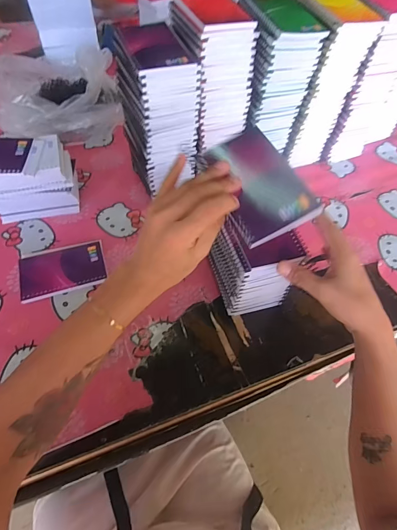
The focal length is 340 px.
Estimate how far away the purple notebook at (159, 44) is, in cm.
47.3
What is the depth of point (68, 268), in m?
0.529
